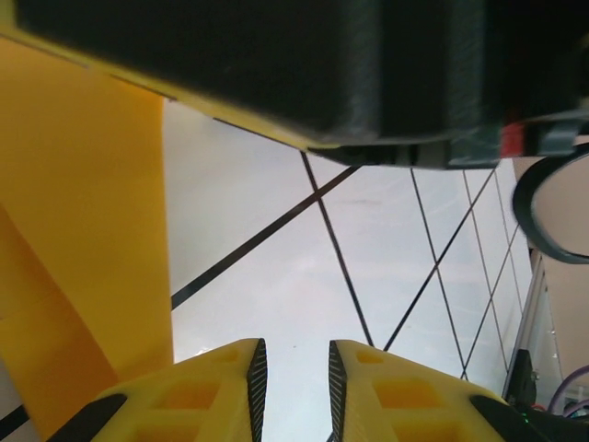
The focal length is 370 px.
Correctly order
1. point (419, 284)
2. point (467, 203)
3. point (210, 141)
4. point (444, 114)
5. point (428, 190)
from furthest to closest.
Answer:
point (467, 203)
point (428, 190)
point (419, 284)
point (210, 141)
point (444, 114)

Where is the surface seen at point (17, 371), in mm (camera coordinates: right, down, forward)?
(-64, 34, 83)

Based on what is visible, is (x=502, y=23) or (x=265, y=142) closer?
(x=502, y=23)

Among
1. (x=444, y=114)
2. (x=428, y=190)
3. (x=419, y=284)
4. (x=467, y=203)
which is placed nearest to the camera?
(x=444, y=114)

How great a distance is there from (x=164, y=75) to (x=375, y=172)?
185 mm

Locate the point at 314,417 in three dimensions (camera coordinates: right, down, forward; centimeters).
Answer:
(0.9, 8.5, 15.8)

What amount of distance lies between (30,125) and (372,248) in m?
0.16

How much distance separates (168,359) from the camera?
11.1cm

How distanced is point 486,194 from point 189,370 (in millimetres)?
376

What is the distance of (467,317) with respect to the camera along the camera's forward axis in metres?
0.31

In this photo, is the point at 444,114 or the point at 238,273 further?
the point at 238,273

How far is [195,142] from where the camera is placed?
12.2cm

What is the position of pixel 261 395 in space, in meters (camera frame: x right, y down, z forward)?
(-0.008, 0.042, 0.089)

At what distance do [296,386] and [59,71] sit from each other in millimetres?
137

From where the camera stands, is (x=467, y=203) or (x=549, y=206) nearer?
(x=467, y=203)

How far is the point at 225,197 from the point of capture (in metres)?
0.13

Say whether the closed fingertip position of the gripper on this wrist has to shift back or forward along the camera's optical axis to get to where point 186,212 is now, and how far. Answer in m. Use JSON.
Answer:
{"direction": "forward", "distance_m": 0.025}

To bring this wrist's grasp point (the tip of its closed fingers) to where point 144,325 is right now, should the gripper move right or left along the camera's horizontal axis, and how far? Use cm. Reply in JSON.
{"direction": "left", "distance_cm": 4.5}

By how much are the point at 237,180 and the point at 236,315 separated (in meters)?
0.05

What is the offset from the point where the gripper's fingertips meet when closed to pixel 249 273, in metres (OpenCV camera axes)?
(-0.017, -0.015, 0.043)

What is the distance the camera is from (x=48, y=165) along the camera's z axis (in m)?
0.09

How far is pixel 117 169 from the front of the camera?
0.337 ft

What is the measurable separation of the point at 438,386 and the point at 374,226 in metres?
0.14

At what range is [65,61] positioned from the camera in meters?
0.09

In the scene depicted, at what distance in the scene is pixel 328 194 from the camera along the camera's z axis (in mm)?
174

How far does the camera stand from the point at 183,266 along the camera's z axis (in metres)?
0.12

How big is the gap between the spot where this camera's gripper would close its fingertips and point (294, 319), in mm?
59
